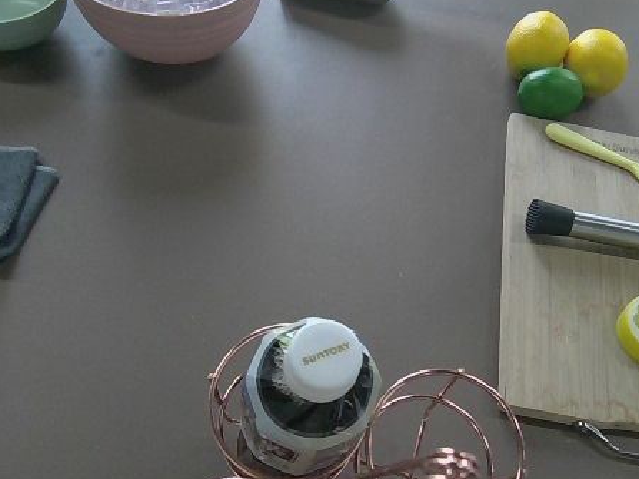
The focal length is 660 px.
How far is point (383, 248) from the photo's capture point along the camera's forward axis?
1.934 feet

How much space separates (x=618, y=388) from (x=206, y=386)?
0.322m

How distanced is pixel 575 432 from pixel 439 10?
52.1 centimetres

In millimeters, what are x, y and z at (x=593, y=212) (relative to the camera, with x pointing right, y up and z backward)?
(260, 26, -619)

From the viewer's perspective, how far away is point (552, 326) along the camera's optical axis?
0.540m

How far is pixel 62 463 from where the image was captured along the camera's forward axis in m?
0.460

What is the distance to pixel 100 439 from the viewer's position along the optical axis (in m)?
0.472

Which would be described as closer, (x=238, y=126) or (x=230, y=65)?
(x=238, y=126)

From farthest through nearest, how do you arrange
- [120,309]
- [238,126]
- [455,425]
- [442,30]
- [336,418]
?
[442,30], [238,126], [120,309], [455,425], [336,418]

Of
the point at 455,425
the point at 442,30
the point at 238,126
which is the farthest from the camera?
the point at 442,30

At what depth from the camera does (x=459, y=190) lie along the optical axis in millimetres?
637

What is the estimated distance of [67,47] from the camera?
0.706 m

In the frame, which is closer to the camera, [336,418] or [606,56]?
[336,418]

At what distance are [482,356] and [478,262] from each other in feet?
0.310

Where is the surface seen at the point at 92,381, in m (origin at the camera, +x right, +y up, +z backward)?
(-0.167, -0.105, -0.498)

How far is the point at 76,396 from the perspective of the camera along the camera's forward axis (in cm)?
48.9

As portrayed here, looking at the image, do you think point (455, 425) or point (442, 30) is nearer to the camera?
point (455, 425)

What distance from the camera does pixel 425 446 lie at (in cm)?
48.4

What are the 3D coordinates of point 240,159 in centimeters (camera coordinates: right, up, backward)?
(-7.3, 7.5, -63.8)

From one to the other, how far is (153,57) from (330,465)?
17.59 inches

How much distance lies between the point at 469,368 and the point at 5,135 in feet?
1.521

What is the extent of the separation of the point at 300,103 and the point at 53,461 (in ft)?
1.324

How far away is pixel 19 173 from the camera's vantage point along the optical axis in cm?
59.4
